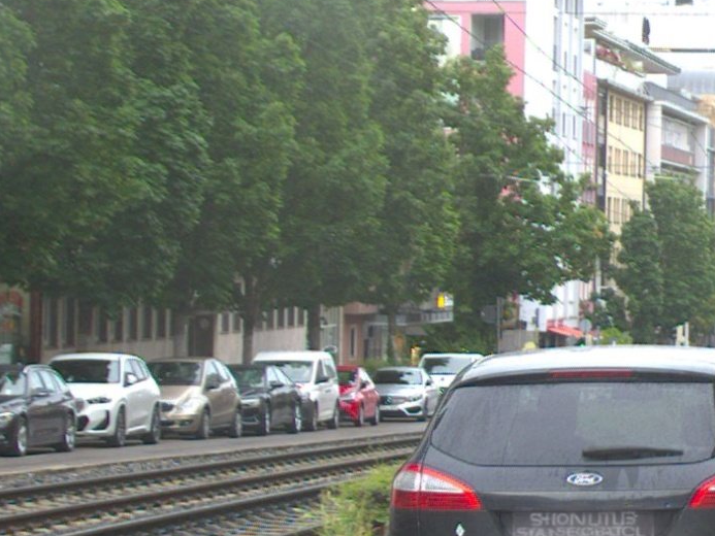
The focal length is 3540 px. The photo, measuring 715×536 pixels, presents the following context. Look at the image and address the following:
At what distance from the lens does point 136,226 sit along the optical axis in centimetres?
6947

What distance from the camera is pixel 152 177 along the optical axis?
62459mm

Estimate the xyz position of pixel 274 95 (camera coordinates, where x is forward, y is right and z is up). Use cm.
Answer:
(7761, -180, 375)

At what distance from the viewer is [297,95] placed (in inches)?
3092

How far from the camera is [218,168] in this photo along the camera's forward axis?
7057 cm

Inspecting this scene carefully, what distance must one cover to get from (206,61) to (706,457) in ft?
191

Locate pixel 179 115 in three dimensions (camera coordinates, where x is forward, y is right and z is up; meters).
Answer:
(69.73, -3.50, 2.96)

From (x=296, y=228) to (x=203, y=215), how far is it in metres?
8.05

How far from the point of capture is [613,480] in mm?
13387

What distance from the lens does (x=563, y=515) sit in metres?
13.4

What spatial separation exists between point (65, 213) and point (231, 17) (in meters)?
13.4

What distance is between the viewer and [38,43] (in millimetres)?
56431

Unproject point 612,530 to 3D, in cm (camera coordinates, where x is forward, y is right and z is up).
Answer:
(1330, 96, -98)

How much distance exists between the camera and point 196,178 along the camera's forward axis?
69285 mm

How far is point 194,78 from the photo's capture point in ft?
236
